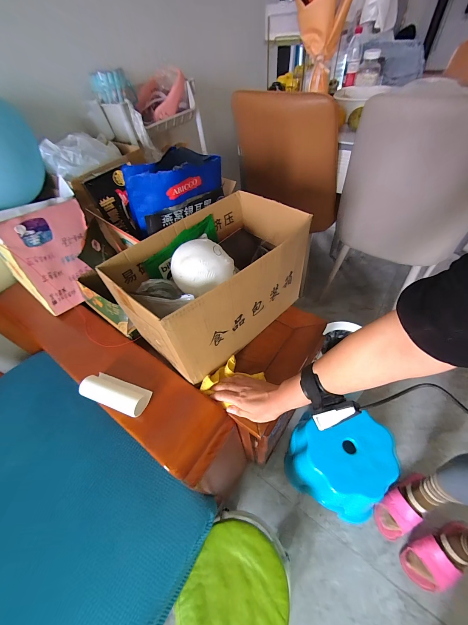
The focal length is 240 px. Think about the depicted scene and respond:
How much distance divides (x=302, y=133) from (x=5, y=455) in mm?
1254

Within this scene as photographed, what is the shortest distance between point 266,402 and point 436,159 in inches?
29.83

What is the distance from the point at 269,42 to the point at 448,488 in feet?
5.399

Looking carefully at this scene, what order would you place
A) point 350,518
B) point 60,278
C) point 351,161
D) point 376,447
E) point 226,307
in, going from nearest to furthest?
point 226,307 < point 60,278 < point 376,447 < point 350,518 < point 351,161

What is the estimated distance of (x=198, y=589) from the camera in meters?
0.569

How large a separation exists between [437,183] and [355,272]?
31.81 inches

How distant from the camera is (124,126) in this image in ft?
2.243

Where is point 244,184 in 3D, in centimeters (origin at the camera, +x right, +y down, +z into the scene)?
(3.9, -48.2, 91.7)

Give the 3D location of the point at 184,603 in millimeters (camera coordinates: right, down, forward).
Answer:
(-114, 666, 556)

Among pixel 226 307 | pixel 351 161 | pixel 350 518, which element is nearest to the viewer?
pixel 226 307

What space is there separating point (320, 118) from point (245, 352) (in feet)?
2.465

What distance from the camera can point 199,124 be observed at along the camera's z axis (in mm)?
859

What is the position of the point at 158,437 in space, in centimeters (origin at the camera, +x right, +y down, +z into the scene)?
(-13.6, 22.4, 43.6)

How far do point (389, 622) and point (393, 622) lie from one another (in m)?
0.012

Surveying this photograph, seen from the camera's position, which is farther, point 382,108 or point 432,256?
point 432,256

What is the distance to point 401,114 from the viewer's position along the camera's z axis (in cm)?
60.1

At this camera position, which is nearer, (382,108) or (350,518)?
(382,108)

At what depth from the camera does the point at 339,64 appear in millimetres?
1183

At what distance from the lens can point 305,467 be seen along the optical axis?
29.62 inches

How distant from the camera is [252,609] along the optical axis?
54.6cm

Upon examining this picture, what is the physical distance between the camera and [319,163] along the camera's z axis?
0.872 metres

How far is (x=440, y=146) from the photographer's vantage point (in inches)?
23.96
